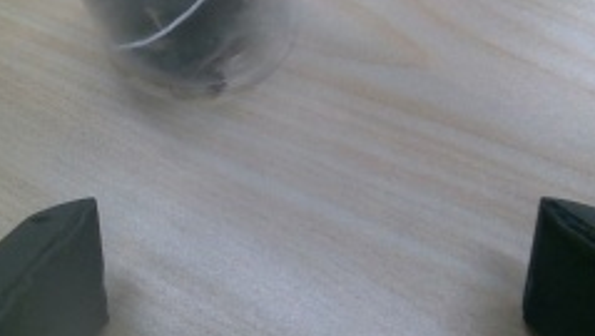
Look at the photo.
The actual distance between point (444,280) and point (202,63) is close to 68 mm.
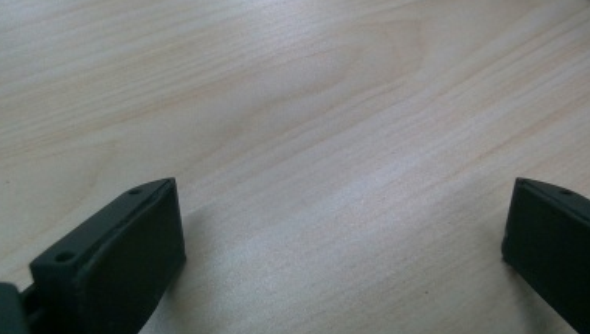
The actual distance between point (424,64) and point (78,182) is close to 132 mm.
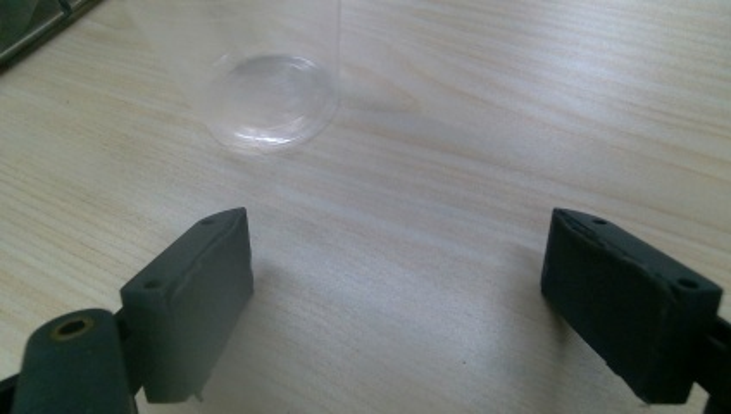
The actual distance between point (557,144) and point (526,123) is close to 13 mm.
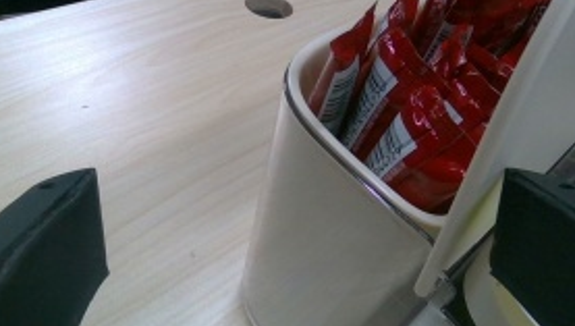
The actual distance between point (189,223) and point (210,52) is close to 175 mm.
